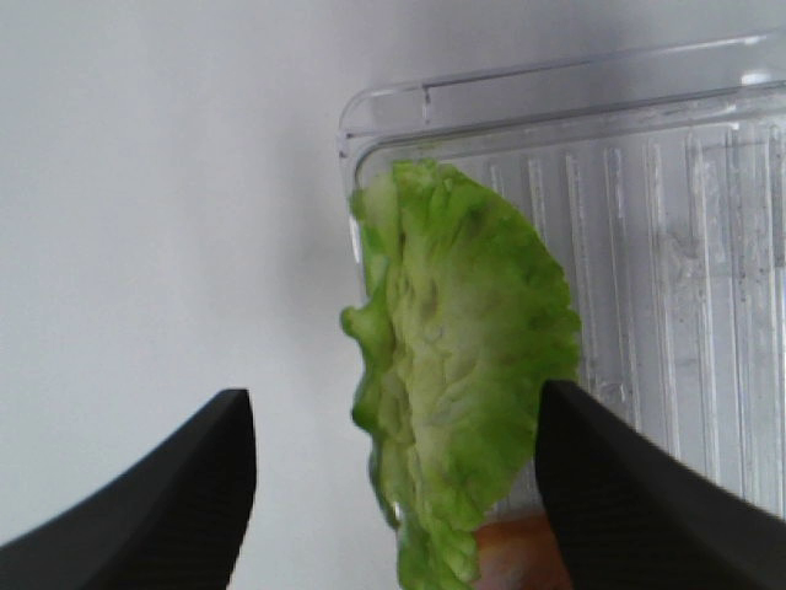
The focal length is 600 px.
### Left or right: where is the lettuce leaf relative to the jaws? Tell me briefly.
I'm going with right.

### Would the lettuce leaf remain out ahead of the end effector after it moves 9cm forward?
no

